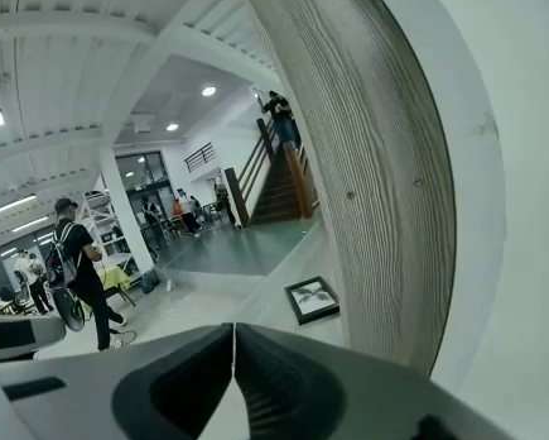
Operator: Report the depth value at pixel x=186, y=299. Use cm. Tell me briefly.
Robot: 214 centimeters, roughly.
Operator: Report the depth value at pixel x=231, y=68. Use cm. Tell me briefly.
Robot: Somewhere near 220 centimeters.
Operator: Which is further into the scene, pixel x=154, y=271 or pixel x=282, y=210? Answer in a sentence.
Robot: Pixel x=282, y=210 lies farther out.
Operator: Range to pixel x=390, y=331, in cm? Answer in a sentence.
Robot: It's 22 centimeters away.
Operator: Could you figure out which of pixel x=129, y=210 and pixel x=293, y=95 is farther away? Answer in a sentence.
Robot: The more distant is pixel x=129, y=210.
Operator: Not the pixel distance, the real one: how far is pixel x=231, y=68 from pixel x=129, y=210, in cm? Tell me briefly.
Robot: Roughly 279 centimeters in a straight line.
